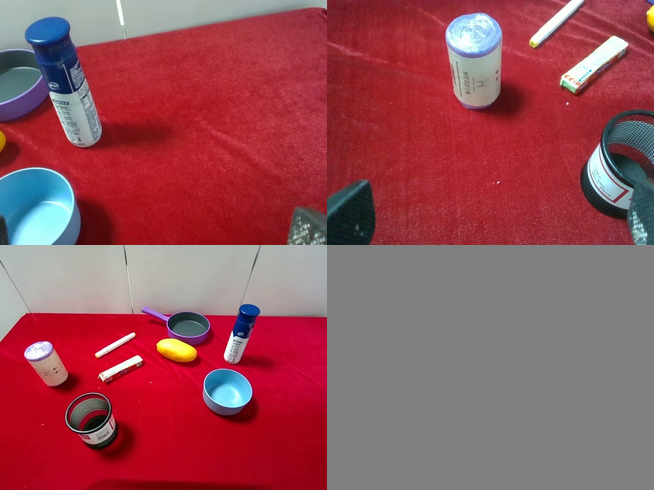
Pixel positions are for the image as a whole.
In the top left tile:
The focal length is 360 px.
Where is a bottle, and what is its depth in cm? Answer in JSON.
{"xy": [66, 84], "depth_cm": 42.1}
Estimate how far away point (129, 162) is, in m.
0.48
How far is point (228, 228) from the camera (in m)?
0.40
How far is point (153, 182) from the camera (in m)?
0.45
